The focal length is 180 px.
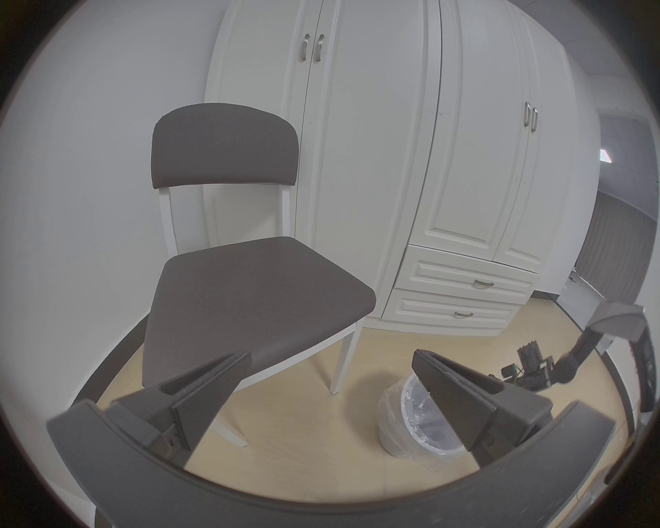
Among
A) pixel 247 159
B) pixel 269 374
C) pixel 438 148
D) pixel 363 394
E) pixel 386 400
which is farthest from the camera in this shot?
pixel 363 394

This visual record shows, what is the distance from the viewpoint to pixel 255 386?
19.86 inches

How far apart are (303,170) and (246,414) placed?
78.7 cm

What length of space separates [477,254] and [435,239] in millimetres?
207

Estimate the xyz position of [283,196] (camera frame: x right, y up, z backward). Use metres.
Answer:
(-0.140, 0.209, -0.518)

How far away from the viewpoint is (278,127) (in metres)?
0.405

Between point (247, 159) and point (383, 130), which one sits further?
point (383, 130)

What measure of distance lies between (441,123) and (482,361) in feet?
3.372

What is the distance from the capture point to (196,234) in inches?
32.69

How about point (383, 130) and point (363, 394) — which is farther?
point (363, 394)

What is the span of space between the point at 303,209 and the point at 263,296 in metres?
0.388

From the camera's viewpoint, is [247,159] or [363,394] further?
[363,394]

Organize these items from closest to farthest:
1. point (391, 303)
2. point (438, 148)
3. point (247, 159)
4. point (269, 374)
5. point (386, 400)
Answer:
point (269, 374) → point (386, 400) → point (247, 159) → point (438, 148) → point (391, 303)

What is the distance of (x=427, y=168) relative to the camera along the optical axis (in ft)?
1.547

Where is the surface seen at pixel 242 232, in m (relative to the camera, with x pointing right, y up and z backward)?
(-0.335, 0.124, -0.645)

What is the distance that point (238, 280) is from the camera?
310 millimetres

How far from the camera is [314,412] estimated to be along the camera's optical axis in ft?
1.514

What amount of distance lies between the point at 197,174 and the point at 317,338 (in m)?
0.437

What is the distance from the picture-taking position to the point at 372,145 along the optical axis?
18.31 inches

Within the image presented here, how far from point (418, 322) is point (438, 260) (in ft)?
1.070

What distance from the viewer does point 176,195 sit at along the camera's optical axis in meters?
0.641

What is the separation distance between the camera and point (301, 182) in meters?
0.543

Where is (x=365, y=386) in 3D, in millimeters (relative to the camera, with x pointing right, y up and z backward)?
(132, -439, -558)
